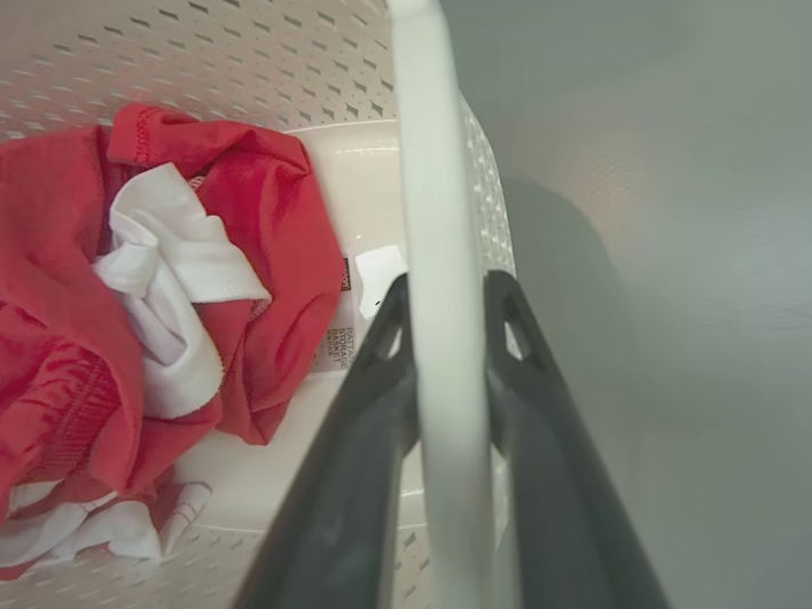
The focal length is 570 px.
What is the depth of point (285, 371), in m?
0.22
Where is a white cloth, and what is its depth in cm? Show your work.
Position in the image: (172, 266)
Edge pixels: (143, 173), (218, 387)
Apparent size = sqrt((218 - 143)**2 + (387 - 173)**2) = 227 px
Actual size ~ 8.1 cm
Depth = focal length * actual size / apparent size = 570 * 8.1 / 227 = 20.3 cm
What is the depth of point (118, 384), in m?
0.18
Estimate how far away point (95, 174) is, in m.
0.22
